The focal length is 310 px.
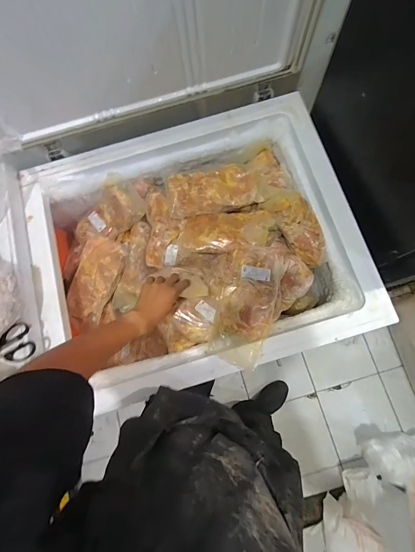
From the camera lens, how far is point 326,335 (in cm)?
70.9

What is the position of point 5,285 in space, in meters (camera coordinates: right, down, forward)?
(-0.417, 0.019, 0.638)

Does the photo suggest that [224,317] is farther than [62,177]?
No

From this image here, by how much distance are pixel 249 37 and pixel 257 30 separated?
20 mm

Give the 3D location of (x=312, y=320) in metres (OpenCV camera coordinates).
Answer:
(0.258, 0.107, 0.750)

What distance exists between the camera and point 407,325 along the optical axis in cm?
124.5

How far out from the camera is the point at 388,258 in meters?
0.728

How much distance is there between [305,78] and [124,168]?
2.021 ft

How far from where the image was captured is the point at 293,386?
1369 mm

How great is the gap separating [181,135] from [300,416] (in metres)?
1.219

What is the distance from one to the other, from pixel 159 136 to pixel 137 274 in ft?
1.288

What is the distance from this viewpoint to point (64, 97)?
2.264ft

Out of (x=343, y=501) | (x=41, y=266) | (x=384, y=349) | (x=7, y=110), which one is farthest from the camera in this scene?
(x=384, y=349)

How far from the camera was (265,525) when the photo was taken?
12.51 inches

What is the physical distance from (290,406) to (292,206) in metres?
0.974

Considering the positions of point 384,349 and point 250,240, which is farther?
point 384,349

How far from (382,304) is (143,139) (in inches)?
29.51

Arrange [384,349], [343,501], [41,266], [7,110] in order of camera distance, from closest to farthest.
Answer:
[7,110], [41,266], [343,501], [384,349]

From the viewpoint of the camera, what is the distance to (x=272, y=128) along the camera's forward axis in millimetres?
829

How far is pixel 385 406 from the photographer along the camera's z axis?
4.388 feet

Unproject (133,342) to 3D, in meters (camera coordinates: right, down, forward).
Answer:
(-0.222, 0.200, 0.939)

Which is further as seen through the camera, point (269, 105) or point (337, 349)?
point (337, 349)

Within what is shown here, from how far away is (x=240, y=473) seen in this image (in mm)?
423
